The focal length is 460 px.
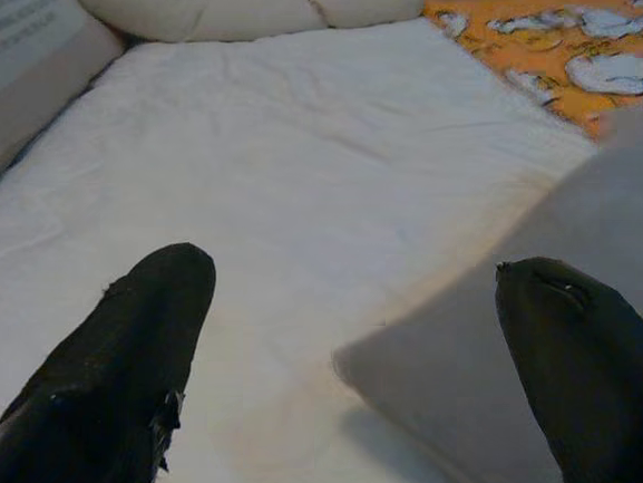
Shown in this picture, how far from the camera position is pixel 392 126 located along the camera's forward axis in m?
0.622

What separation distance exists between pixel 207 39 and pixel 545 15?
28.29 inches

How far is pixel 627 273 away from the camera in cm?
19.3

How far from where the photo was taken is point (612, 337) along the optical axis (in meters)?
0.069

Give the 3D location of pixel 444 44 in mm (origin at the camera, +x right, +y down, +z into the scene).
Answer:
(237, -381, 881)

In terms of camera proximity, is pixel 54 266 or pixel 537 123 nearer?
pixel 54 266

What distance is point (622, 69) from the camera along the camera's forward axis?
70.3 cm

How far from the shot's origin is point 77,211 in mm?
498

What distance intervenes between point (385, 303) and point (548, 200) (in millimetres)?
152

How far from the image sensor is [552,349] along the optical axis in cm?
8.0

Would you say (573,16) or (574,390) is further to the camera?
(573,16)

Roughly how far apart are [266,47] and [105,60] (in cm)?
31.6

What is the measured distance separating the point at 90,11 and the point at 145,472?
1088mm

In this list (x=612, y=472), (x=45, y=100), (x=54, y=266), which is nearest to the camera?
(x=612, y=472)

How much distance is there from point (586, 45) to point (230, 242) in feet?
2.443

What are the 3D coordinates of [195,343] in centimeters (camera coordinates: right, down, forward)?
(-2.5, 2.0, 9.2)

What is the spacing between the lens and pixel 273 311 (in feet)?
1.216

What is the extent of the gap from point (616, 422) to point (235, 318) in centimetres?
32.3

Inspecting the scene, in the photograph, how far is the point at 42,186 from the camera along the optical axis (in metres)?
0.544

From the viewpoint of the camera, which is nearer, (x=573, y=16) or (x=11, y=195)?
(x=11, y=195)

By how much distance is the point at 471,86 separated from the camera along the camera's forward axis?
71.5 cm

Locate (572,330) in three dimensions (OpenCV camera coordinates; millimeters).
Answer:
(41, 15, 75)

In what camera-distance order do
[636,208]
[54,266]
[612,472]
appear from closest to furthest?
[612,472], [636,208], [54,266]
